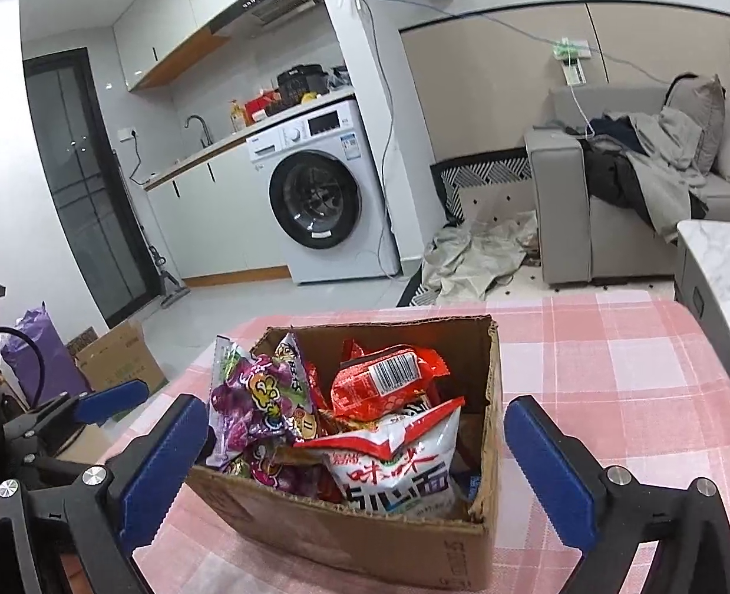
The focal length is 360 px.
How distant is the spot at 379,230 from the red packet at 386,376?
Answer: About 1.72 m.
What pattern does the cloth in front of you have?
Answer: It has a pink and white checked pattern.
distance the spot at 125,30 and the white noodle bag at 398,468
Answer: It comes to 3.59 m.
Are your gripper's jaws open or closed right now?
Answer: They are open, with a wide gap between the blue pads.
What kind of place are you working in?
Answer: A home with a kitchen and living area
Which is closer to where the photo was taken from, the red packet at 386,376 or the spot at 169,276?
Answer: The red packet at 386,376 is closer.
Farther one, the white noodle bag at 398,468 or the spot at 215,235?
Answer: The farther one is the spot at 215,235.
